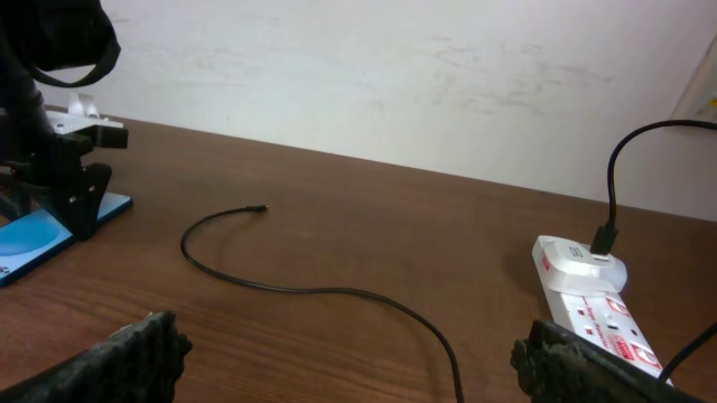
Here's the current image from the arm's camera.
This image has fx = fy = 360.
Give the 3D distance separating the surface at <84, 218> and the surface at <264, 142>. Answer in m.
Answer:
0.342m.
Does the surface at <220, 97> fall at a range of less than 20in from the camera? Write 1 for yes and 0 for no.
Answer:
0
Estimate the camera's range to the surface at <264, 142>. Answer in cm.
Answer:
65.7cm.
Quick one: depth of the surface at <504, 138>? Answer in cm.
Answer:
57.2cm.
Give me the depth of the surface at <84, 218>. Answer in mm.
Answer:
355mm.
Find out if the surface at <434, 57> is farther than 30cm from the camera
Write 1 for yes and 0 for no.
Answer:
1
